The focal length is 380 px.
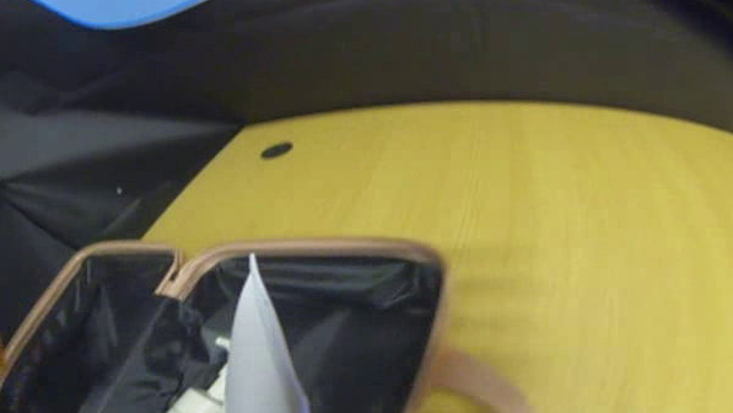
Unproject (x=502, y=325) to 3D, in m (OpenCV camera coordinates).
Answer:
(0.117, 0.096, 0.275)

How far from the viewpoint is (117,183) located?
0.696 meters

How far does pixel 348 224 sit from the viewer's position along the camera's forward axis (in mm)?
425

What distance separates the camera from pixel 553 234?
13.04 inches

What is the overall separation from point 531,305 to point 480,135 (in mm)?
266

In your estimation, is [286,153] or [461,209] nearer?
[461,209]

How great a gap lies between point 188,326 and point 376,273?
0.183 m

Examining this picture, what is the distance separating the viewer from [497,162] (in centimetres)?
41.6

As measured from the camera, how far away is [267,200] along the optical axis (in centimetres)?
50.5

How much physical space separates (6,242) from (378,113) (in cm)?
85.5

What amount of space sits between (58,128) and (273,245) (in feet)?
1.848

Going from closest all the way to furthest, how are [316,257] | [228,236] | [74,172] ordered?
[316,257], [228,236], [74,172]

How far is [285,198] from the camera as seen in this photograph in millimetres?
493

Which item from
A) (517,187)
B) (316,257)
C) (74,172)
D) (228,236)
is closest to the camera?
(316,257)

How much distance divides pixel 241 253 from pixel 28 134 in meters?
0.557

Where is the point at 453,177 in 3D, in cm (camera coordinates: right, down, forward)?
(10.2, -4.5, 42.1)

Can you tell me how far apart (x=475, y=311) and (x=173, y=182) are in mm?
674

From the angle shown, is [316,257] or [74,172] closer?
[316,257]

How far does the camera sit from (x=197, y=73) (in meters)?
0.592

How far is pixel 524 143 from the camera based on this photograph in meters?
0.435

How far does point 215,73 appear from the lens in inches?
23.16

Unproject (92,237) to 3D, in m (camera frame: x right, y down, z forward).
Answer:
(-0.652, 0.041, 0.728)

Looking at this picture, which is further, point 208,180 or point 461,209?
point 208,180
